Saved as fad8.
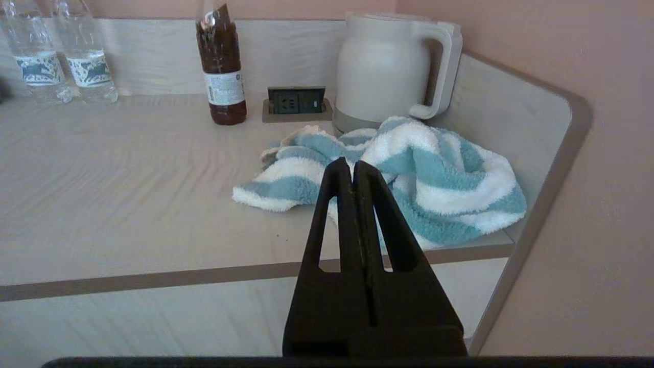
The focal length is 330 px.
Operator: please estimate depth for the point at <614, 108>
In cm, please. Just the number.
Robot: 25.8
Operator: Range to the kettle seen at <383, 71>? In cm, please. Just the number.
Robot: 45.6
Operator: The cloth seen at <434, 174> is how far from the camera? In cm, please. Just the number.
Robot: 28.8
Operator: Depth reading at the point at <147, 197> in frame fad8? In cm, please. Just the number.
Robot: 40.2
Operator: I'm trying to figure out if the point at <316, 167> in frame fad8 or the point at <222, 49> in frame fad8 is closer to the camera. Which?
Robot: point at <316, 167> in frame fad8
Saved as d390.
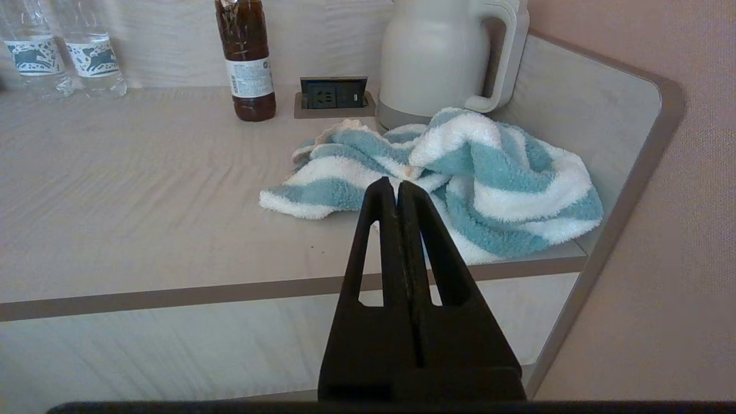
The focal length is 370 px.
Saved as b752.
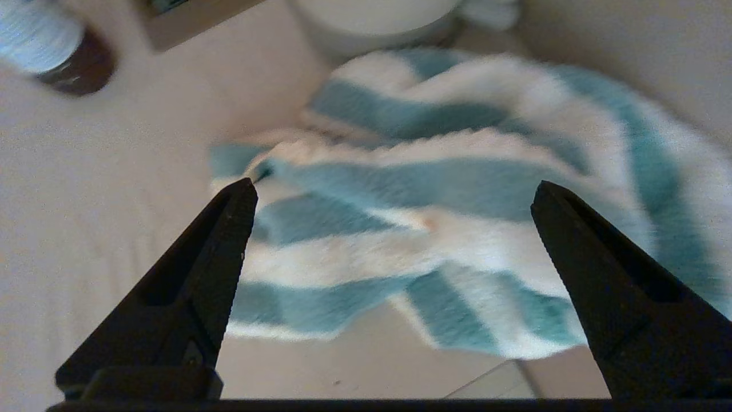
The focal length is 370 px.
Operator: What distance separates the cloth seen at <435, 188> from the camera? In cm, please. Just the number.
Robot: 19.8
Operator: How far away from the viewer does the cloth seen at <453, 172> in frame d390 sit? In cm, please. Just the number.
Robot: 32.2
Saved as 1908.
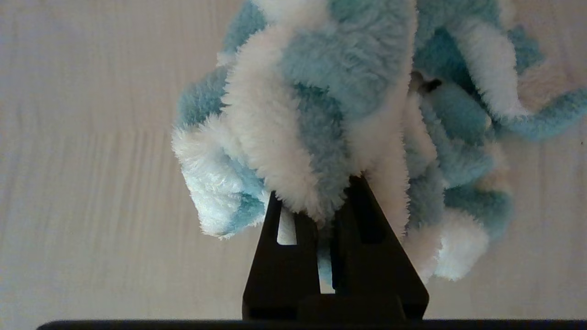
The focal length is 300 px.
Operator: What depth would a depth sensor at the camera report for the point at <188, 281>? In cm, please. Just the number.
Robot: 23.4
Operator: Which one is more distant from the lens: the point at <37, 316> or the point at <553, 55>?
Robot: point at <37, 316>
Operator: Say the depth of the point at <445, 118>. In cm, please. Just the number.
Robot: 18.7
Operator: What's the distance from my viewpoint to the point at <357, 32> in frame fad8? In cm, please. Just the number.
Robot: 46.3
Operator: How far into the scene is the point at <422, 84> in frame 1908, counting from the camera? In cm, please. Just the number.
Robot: 20.0
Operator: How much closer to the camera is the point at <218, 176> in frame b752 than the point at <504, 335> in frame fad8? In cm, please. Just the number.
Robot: 14.1
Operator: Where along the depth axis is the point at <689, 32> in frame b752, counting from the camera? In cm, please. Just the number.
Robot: 17.5
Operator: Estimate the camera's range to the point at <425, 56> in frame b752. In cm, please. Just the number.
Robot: 25.5
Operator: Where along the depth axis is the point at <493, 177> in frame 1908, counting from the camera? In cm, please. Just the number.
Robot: 18.7
